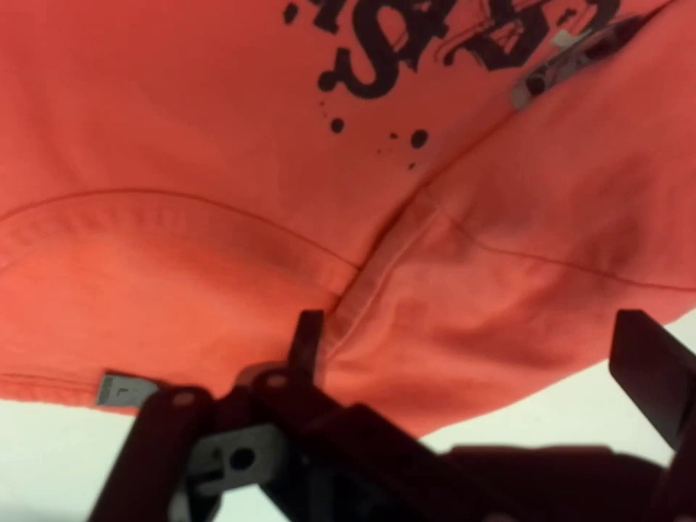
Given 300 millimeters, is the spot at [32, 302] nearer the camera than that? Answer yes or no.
yes
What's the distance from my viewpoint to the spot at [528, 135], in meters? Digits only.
0.149
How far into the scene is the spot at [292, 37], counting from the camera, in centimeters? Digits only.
13.8
